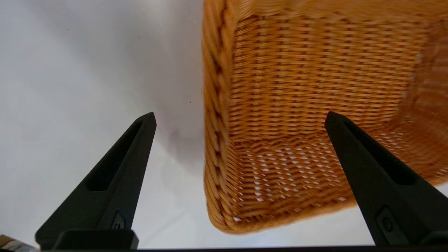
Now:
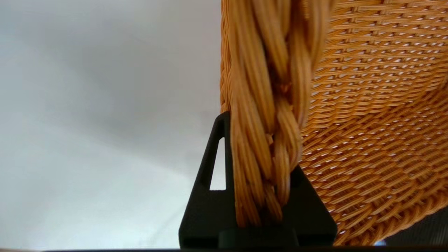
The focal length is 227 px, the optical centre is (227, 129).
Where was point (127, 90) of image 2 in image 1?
[179, 150]
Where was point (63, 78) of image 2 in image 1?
hidden
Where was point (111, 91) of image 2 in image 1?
[168, 148]
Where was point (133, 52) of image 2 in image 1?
[196, 127]
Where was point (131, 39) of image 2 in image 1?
[199, 119]
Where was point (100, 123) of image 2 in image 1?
[148, 168]
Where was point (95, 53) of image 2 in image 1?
[171, 121]
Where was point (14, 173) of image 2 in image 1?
[66, 187]
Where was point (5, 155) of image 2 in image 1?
[69, 173]
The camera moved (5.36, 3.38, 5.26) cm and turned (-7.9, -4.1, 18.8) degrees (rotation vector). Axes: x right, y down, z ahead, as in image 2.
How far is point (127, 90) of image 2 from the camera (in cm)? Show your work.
In image 1: (179, 150)
Lens distortion: small
Corrected for the turn = (179, 150) rotated by (7.9, 4.1, -18.8) degrees = (200, 131)
Shift in x = 200 − 127 = 73 px
Pixels from centre = 200 − 227 = -27 px
Depth = (focal length × move right − pixels from centre × move ahead) / shift = (227 × 5.36 − (-27) × 5.26) / 73 = (1216.72 − (-142.02)) / 73 = 1358.74 / 73 = 18.6 cm
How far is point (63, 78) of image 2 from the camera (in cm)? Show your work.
In image 1: hidden, so can't triangulate
Depth by eye ≈ 16.2 cm
